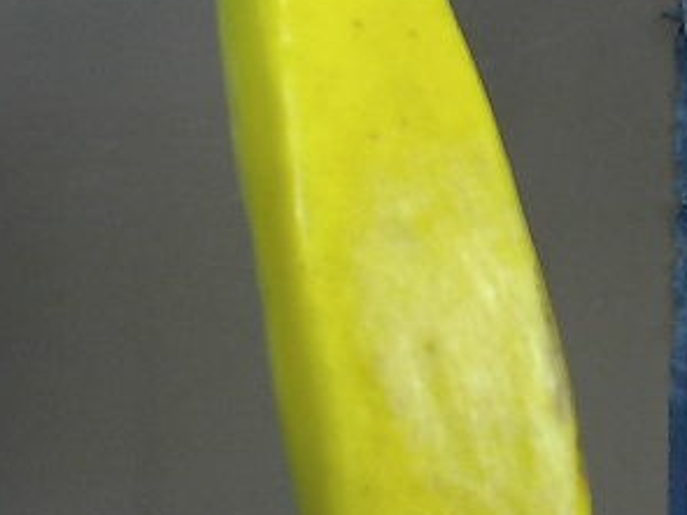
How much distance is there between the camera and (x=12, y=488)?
51.8 centimetres

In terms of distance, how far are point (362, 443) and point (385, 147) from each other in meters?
0.031

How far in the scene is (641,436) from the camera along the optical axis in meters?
0.356

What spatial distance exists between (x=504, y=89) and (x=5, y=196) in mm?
266

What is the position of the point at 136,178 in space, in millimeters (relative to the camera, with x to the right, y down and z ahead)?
(-92, -35, 478)

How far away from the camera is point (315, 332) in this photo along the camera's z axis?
0.368ft

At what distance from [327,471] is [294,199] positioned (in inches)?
1.11

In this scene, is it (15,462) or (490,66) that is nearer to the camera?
(490,66)

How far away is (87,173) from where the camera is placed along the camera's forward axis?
0.495 metres

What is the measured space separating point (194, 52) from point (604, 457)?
23.7 cm

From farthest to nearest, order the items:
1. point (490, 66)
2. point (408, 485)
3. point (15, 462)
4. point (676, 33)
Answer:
point (15, 462) > point (490, 66) > point (676, 33) > point (408, 485)

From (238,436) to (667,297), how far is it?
186 mm

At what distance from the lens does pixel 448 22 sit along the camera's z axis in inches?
4.91

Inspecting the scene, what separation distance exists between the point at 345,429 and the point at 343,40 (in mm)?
42

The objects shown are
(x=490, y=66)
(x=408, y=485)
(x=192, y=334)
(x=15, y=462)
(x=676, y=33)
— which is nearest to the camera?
(x=408, y=485)

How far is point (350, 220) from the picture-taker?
0.113 m

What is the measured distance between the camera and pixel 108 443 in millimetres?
486

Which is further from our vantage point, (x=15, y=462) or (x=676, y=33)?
(x=15, y=462)

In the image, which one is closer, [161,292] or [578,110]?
[578,110]

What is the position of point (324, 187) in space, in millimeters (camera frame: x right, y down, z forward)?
(-2, -7, 113)

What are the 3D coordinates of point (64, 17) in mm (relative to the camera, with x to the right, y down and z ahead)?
(-132, -114, 504)

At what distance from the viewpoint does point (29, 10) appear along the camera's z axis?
51.7 centimetres

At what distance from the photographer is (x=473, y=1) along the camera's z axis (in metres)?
0.387
